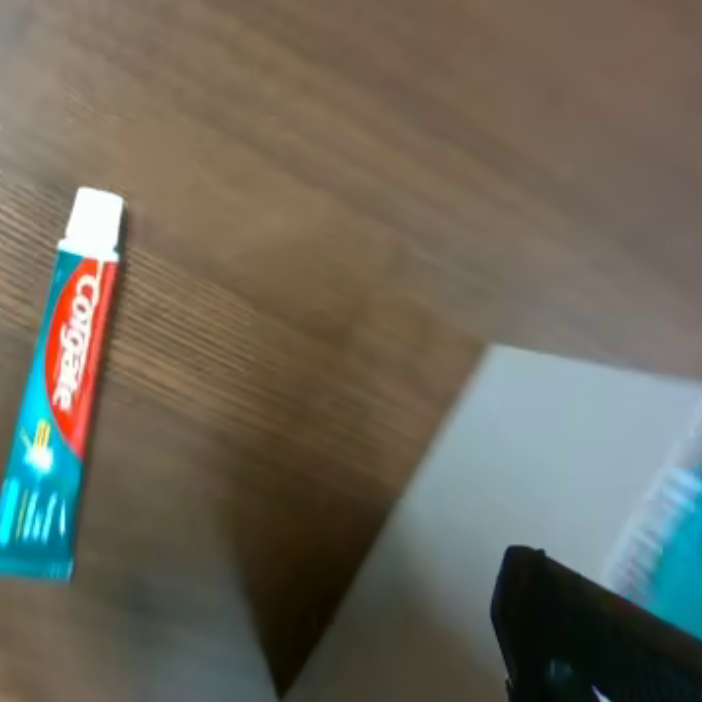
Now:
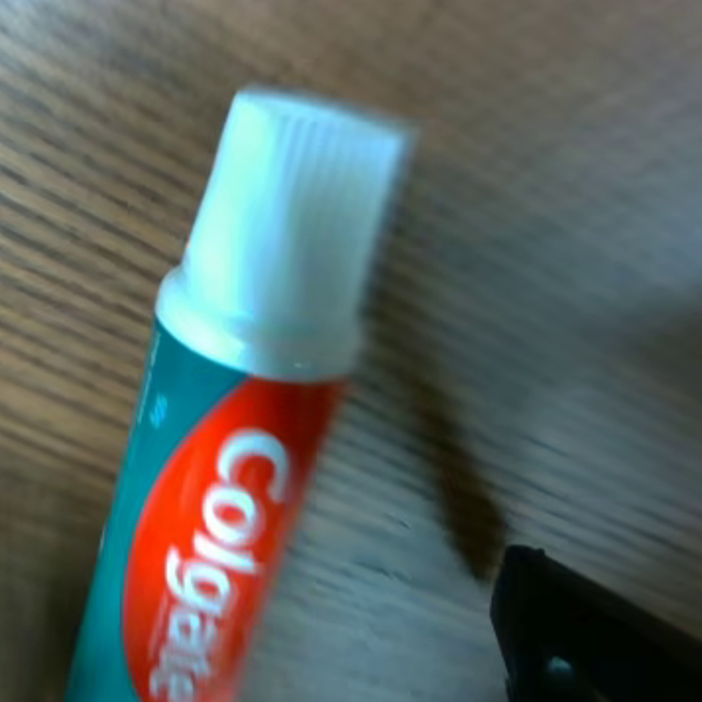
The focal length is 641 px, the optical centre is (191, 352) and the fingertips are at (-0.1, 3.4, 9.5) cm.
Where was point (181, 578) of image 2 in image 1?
[66, 337]
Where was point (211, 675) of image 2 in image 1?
[77, 388]
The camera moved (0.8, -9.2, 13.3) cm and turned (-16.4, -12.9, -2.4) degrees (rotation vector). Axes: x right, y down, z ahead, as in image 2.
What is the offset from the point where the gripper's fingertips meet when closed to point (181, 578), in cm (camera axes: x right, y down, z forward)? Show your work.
Match in image 1: (66, 337)
Lens distortion: small
Corrected for the turn = (66, 337) rotated by (16.4, 12.9, 2.4) degrees = (215, 146)
Disparity in y = 146 - 578 = -432 px
Pixels from centre = 146 - 352 = -206 px
Depth = (focal length * move down - pixels from centre * move ahead) / disparity = (641 * (-9.2) - (-206) * 13.3) / (-432) = (-5897.2 - (-2739.8)) / (-432) = -3157.4 / (-432) = 7.3 cm
Right of the camera = (x - centre x) * depth / focal length = (181 - 191) * 7.3 / 641 = -0.1 cm
Down from the camera = (y - centre y) * depth / focal length = (578 - 352) * 7.3 / 641 = 2.6 cm
From the fingertips = (right, down, depth) - fingertips = (-0.1, 2.6, 7.3) - (-0.1, 3.4, 9.5) = (0.0, -0.8, -2.2) cm
Between the fingers? maybe
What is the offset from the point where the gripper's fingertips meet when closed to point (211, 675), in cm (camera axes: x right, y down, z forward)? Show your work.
Match in image 1: (77, 388)
Lens distortion: small
Corrected for the turn = (77, 388) rotated by (16.4, 12.9, 2.4) degrees = (225, 200)
Disparity in y = 200 - 675 = -475 px
Pixels from centre = 200 - 352 = -152 px
Depth = (focal length * move down - pixels from centre * move ahead) / disparity = (641 * (-9.2) - (-152) * 13.3) / (-475) = (-5897.2 - (-2021.6)) / (-475) = -3875.6 / (-475) = 8.2 cm
Right of the camera = (x - centre x) * depth / focal length = (211 - 191) * 8.2 / 641 = 0.3 cm
Down from the camera = (y - centre y) * depth / focal length = (675 - 352) * 8.2 / 641 = 4.1 cm
From the fingertips = (right, down, depth) - fingertips = (0.3, 4.1, 8.2) - (-0.1, 3.4, 9.5) = (0.4, 0.7, -1.3) cm
Between the fingers? yes
